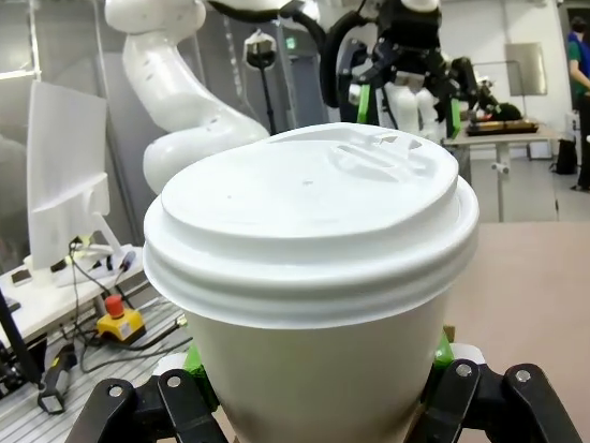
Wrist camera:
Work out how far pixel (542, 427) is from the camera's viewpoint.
6.9 centimetres.
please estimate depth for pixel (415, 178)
8.4 centimetres.
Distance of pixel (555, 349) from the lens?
31.4 centimetres.
